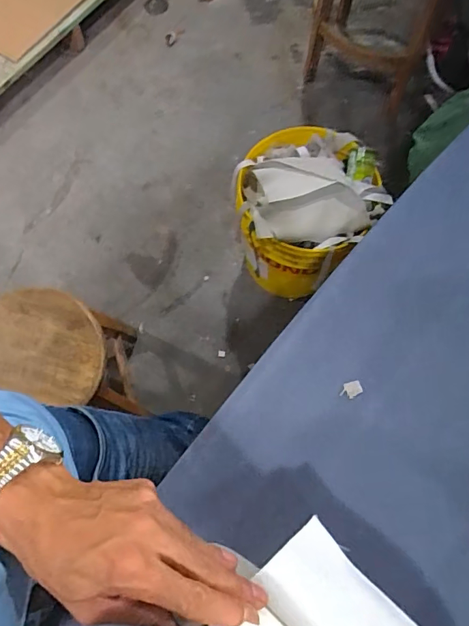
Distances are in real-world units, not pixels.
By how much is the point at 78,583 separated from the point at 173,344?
3.348ft

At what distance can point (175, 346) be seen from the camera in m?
1.27

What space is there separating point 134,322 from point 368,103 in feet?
3.50

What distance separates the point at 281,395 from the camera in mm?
519

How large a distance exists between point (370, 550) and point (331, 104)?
59.04 inches

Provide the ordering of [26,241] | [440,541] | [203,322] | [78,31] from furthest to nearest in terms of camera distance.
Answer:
[78,31] → [26,241] → [203,322] → [440,541]

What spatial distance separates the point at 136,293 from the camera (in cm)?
128.2

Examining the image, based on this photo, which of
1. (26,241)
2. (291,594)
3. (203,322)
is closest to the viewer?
(291,594)

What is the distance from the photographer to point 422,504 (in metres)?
0.47

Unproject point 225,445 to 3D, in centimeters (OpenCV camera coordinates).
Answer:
(-1.0, 14.7, 50.7)

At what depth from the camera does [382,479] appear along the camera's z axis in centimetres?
48.0

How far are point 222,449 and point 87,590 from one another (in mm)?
252

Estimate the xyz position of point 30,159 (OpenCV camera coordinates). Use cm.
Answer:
(-69.0, -51.9, 154.5)

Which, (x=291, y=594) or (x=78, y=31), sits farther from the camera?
(x=78, y=31)

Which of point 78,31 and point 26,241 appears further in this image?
point 78,31

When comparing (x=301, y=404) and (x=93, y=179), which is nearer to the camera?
(x=301, y=404)

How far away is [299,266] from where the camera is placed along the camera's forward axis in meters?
1.04

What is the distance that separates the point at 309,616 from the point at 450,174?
0.51m

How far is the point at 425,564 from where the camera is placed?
0.46m

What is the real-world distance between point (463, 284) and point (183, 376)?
0.87m

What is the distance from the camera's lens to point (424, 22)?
3.923ft

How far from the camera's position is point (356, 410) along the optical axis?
1.662 ft

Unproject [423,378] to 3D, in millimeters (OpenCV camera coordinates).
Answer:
(213, 73, 515)
